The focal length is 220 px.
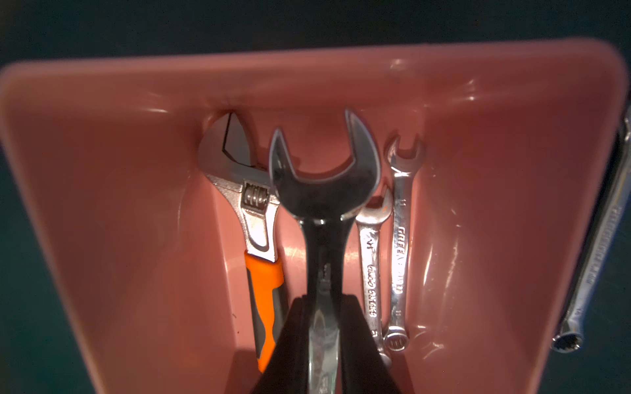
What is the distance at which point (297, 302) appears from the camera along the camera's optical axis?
86mm

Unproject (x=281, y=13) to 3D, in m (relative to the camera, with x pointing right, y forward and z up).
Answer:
(-0.017, 0.120, 0.091)

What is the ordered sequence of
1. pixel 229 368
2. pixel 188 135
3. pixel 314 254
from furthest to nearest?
pixel 229 368, pixel 188 135, pixel 314 254

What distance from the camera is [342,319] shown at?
2.95 inches

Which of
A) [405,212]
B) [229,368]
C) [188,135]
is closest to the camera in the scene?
[188,135]

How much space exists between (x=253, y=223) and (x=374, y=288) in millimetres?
95

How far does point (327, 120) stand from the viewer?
0.430ft

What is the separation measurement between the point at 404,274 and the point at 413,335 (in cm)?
4.4

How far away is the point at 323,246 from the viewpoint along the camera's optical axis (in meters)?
0.078

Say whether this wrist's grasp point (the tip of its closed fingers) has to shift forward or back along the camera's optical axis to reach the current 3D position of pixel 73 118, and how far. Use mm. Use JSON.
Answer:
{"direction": "back", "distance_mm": 31}

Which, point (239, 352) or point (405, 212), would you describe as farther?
point (239, 352)

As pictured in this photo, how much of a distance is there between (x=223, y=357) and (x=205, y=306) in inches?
1.95

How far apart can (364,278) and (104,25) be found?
0.211 metres

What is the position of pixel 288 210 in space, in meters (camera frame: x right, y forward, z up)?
(-0.008, 0.076, -0.006)

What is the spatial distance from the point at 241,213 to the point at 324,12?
0.372 feet

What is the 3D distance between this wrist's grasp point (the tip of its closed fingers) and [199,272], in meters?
0.082

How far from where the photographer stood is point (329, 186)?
0.077m

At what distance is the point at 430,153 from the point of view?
0.132 m

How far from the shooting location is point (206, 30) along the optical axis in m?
0.123

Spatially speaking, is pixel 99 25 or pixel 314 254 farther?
pixel 99 25

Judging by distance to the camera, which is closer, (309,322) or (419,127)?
(309,322)

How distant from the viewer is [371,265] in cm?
15.2

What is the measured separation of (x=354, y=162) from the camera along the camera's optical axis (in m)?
0.079

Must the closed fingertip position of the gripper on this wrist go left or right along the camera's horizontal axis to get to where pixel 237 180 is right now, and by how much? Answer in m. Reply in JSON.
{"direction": "left", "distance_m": 0.048}

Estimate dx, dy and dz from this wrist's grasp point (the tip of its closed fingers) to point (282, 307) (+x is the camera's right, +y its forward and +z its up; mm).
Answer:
(-26, 55, -22)

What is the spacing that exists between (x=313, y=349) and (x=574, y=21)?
20.2 centimetres

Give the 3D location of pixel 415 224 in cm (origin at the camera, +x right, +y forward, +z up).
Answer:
(6.8, 14.6, -1.9)
